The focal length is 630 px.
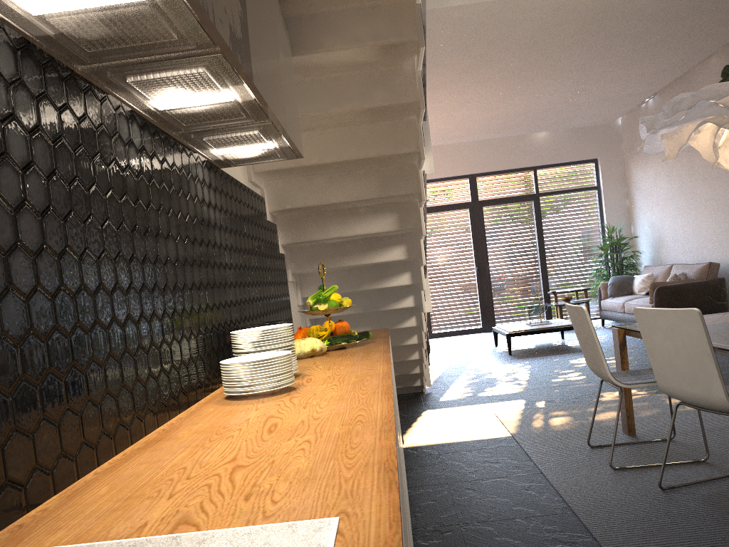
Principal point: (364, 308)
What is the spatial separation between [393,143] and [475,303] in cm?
876

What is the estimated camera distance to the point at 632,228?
11.3 metres

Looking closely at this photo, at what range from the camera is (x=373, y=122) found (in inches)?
125

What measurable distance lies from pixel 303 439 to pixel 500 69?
22.5 ft

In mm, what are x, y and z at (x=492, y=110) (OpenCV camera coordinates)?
(1843, -2846, 9091)

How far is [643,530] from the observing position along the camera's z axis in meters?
2.66

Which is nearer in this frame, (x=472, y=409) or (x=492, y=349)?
(x=472, y=409)

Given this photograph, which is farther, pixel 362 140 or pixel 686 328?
pixel 362 140

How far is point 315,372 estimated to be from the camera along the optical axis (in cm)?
228

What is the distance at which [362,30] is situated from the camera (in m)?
2.59

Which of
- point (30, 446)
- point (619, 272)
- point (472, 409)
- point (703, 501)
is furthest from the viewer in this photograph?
point (619, 272)

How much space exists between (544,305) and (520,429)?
4.63 m

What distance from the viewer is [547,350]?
27.6ft

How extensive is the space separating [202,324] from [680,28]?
6.63m

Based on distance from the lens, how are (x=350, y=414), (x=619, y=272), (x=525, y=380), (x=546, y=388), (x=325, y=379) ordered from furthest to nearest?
(x=619, y=272), (x=525, y=380), (x=546, y=388), (x=325, y=379), (x=350, y=414)

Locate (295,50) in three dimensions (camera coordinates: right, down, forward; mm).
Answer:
(-287, -1063, 2605)

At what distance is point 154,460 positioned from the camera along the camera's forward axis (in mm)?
1256

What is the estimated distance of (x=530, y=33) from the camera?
6189 millimetres

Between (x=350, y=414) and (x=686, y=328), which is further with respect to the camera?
(x=686, y=328)

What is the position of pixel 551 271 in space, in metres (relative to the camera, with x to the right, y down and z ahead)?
(3.45, -0.67, 11.63)

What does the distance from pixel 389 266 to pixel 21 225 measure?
3.39 meters

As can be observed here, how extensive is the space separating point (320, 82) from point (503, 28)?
3.81 meters

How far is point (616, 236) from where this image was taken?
10.8 metres
